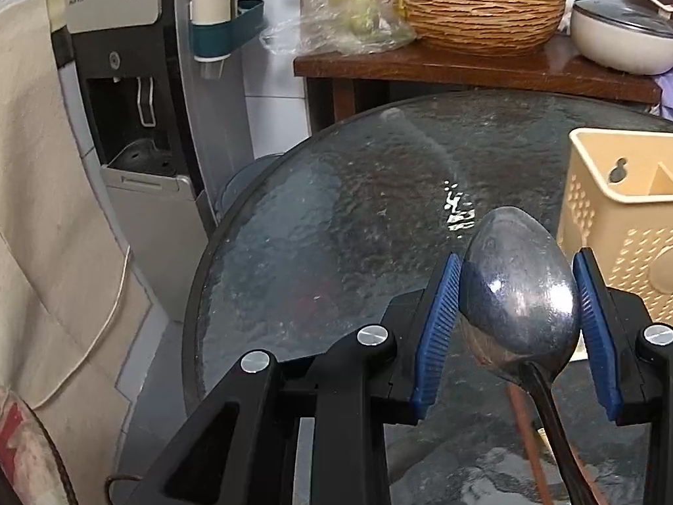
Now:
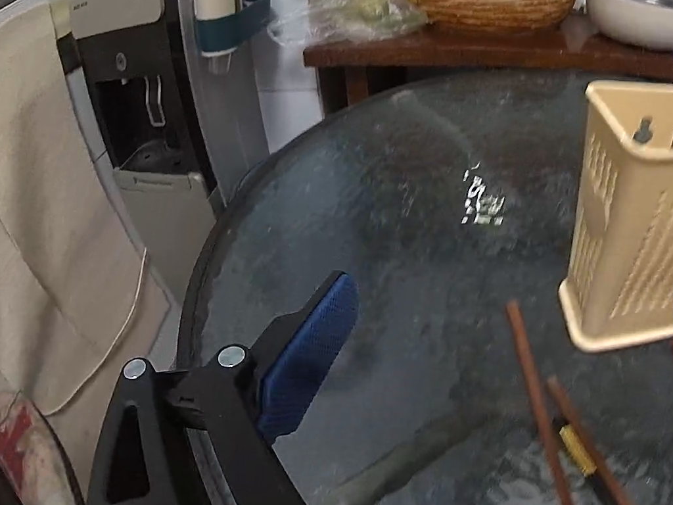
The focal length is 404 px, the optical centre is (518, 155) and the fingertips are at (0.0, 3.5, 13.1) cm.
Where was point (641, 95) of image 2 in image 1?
[617, 137]
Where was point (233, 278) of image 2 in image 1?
[232, 284]
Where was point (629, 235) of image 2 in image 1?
[603, 263]
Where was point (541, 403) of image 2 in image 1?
[522, 405]
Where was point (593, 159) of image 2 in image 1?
[573, 195]
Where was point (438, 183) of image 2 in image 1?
[426, 201]
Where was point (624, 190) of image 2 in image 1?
[599, 225]
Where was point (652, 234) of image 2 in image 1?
[622, 262]
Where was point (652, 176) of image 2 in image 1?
[624, 215]
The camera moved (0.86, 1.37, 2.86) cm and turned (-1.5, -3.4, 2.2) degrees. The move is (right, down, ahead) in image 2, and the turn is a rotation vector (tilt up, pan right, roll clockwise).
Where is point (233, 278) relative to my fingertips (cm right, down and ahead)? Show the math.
Same point in image 1: (232, 284)
Lens distortion: large, but it has little effect on this depth
Corrected for the turn = (232, 284) rotated by (1.5, 3.4, -2.2) degrees = (273, 278)
Disparity in x = 273 - 233 = 40 px
Pixels from centre = 273 - 518 = -245 px
Depth = (focal length · move right - pixels from centre · move ahead) / disparity = (404 · 0.86 - (-245) · 2.86) / 40 = (347.44 - (-700.7)) / 40 = 1048.14 / 40 = 26.2 cm
Right of the camera ≈ -23.6 cm
Down from the camera ≈ 10.2 cm
From the fingertips = (right, down, depth) - fingertips = (-23.6, 10.2, 26.2) - (0.0, 3.5, 13.1) = (-23.6, 6.7, 13.1) cm
Is that point where the fingertips would close? no
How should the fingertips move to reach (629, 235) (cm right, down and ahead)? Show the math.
Same point in image 1: (603, 263)
Lens distortion: too large to triangulate
Depth ≈ 18.1 cm
Right of the camera ≈ 5.2 cm
Down from the camera ≈ 3.7 cm
From the fingertips = (right, down, depth) - fingertips = (5.2, 3.7, 18.1) - (0.0, 3.5, 13.1) = (5.2, 0.2, 5.0) cm
Is that point where the fingertips would close? no
